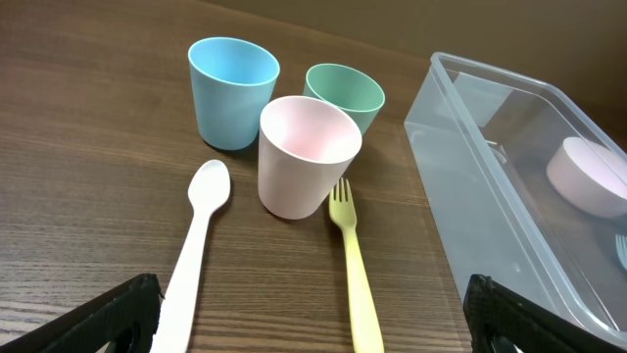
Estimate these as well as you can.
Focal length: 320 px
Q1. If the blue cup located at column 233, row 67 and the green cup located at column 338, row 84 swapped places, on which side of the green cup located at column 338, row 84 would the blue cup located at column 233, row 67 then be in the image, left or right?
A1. right

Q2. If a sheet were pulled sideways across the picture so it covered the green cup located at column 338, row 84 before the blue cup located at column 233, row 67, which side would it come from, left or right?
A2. right

